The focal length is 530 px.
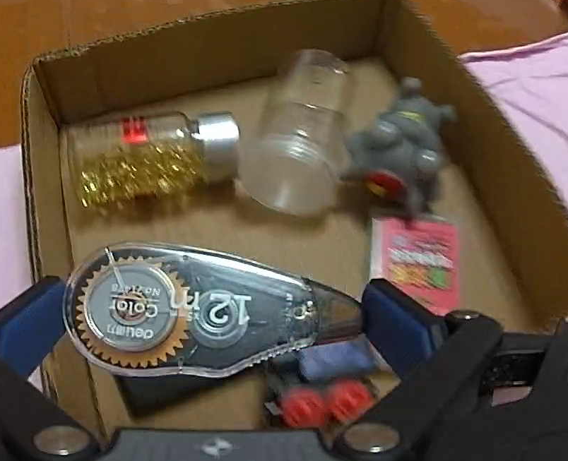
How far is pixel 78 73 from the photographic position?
292 millimetres

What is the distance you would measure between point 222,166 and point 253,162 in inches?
0.76

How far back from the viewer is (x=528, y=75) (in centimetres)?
39.8

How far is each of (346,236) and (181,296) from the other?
0.171 m

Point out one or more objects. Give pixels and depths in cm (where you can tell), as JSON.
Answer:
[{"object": "flat pink card", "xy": [417, 262], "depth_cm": 27.5}, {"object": "open corrugated box", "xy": [44, 195], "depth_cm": 24.9}, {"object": "clear cup", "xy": [301, 131]}, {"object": "grey rubbery toy", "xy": [407, 142], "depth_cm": 27.0}, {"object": "clear teardrop tape roller", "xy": [195, 311]}]

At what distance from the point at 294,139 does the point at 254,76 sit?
0.362ft

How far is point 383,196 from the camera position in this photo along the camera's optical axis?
0.279 meters

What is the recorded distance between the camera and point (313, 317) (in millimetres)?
141

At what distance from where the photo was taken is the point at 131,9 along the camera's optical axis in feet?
1.345

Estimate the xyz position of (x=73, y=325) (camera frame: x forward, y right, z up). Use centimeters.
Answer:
(13.4, -5.6, -2.7)

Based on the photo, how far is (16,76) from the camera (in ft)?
1.179

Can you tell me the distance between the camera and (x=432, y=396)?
0.076 metres

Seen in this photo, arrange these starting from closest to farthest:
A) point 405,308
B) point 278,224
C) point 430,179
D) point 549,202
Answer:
1. point 405,308
2. point 549,202
3. point 430,179
4. point 278,224

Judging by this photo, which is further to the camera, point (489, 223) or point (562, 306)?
point (489, 223)

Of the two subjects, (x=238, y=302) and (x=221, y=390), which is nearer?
(x=238, y=302)

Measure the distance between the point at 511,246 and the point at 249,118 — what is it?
18.3 centimetres

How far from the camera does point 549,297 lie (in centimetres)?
26.2

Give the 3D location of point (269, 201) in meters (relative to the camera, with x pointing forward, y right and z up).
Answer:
(0.291, -0.008, 0.016)
